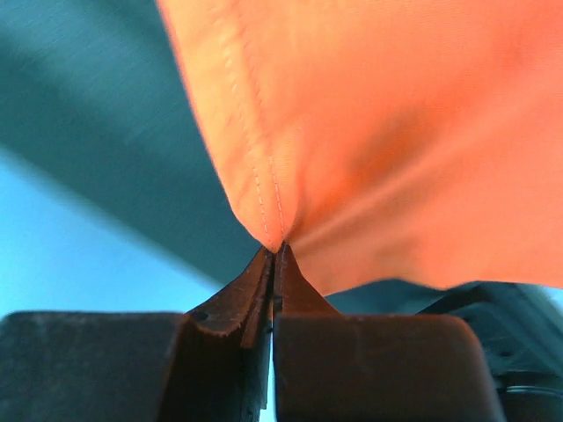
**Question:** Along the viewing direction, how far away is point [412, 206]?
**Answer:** 13.7 cm

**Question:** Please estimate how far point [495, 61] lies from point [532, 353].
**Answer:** 16.2 cm

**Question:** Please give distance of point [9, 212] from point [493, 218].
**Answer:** 22.0 cm

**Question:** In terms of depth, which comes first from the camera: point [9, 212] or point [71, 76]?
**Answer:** Point [71, 76]

